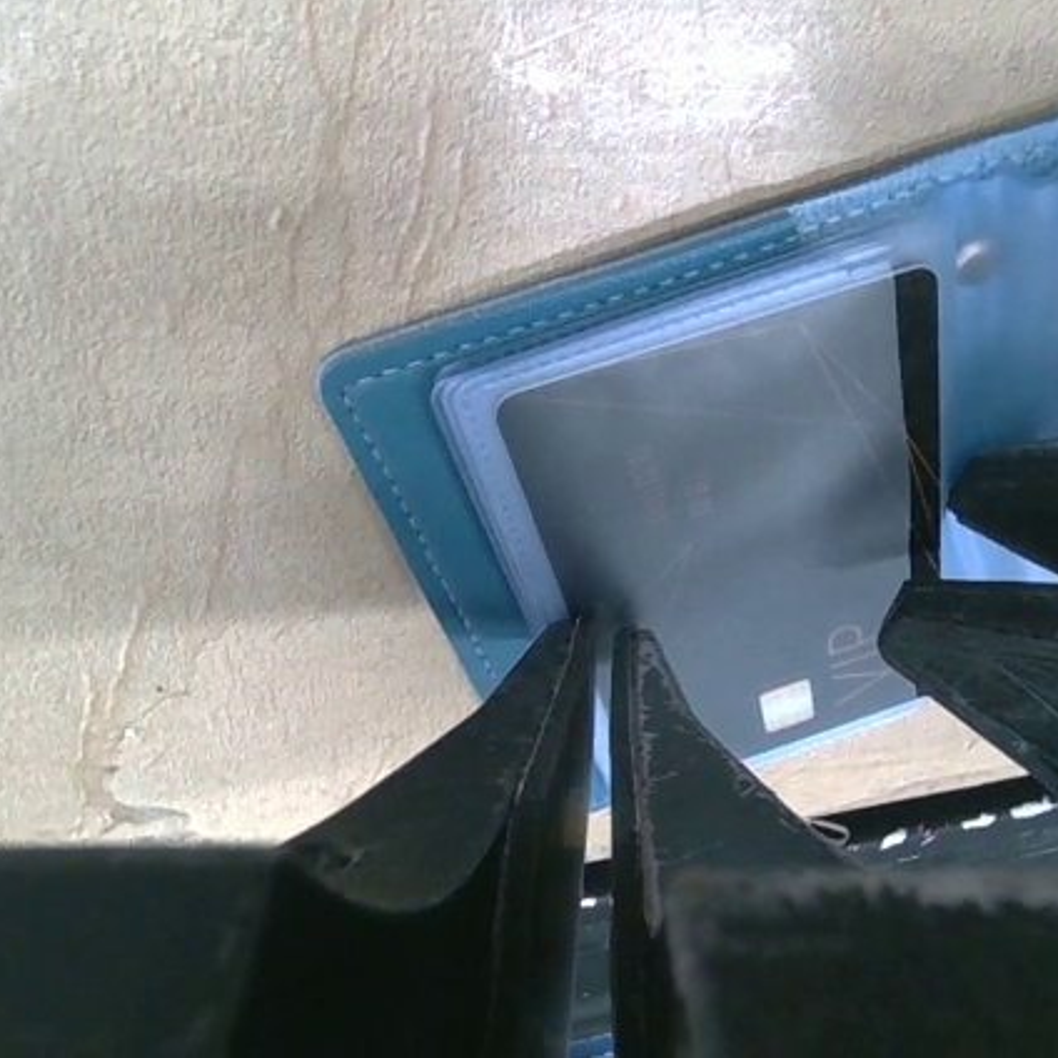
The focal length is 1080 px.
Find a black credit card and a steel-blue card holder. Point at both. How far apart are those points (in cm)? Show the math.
Black credit card: at (727, 457), depth: about 14.1 cm
Steel-blue card holder: at (1036, 190), depth: about 13.0 cm
Difference in the image plane: about 4.9 cm
Depth difference = 14.1 - 13.0 = 1.1 cm
Straight-line distance = sqrt(difference in the image plane^2 + depth difference^2) = sqrt(4.9^2 + 1.1^2) = 5.0 cm
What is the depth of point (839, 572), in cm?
15.8
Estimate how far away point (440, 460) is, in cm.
13.2
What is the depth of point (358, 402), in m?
0.125
